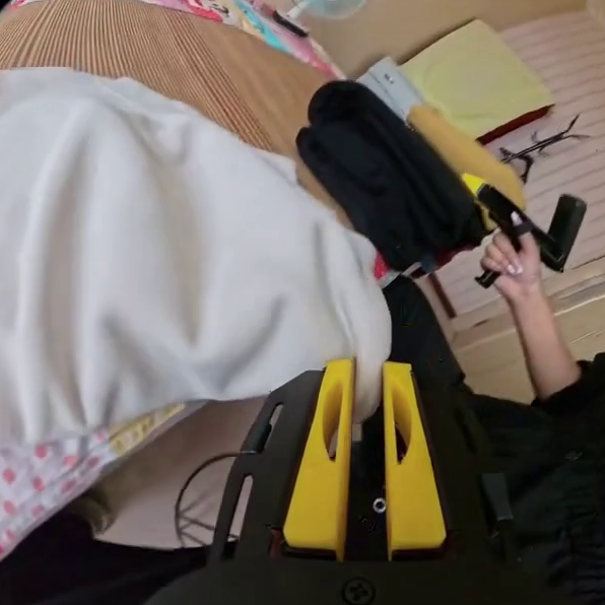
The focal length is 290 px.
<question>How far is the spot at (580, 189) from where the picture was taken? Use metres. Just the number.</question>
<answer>2.29</answer>
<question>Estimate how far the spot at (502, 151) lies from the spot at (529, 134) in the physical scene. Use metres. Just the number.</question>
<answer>0.41</answer>
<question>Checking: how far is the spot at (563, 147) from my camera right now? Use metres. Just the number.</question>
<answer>2.26</answer>
